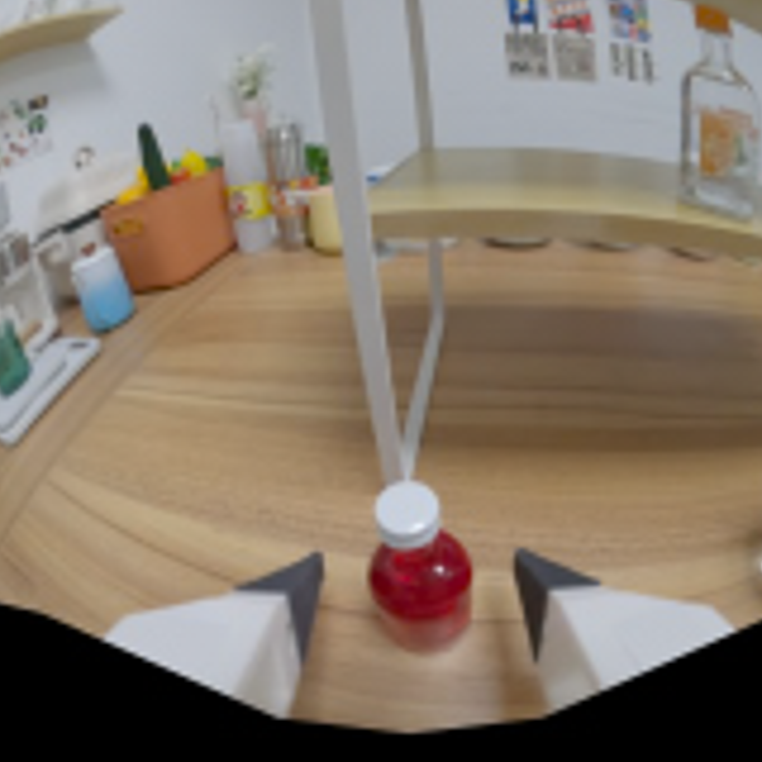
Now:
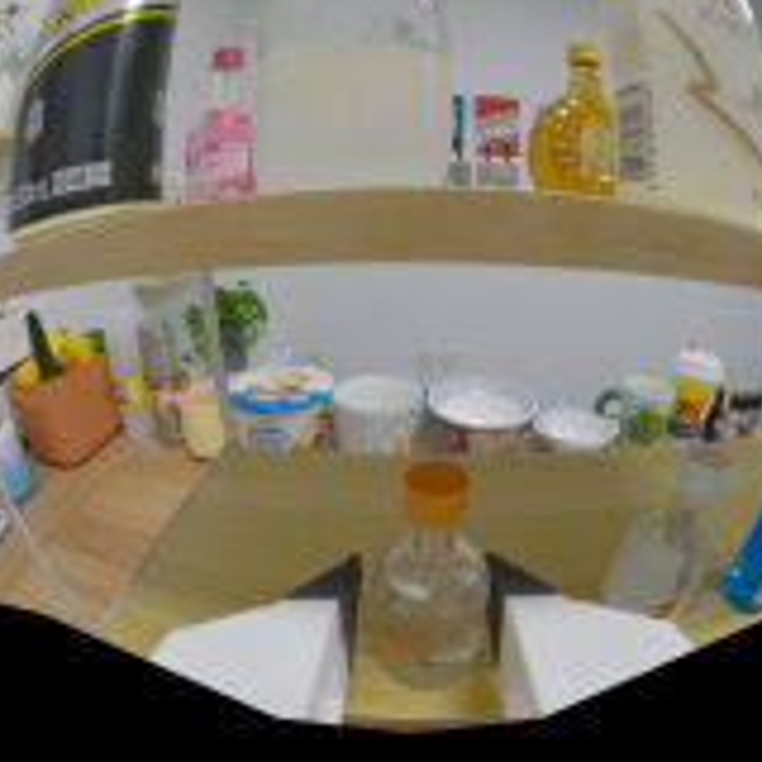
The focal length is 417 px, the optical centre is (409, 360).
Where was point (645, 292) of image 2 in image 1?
hidden
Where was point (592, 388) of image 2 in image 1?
hidden
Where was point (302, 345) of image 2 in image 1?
hidden
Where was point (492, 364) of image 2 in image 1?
hidden
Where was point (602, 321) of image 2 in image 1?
hidden
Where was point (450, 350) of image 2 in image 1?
hidden
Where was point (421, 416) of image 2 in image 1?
hidden
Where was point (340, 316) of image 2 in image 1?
hidden
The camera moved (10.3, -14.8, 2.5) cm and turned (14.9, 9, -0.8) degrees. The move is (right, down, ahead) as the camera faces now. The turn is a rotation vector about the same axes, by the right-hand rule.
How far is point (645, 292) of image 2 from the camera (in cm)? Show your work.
In image 1: hidden, so can't triangulate
Estimated depth ≈ 185.4 cm
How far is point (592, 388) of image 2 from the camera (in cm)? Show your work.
In image 1: hidden, so can't triangulate
Estimated depth ≈ 203.4 cm
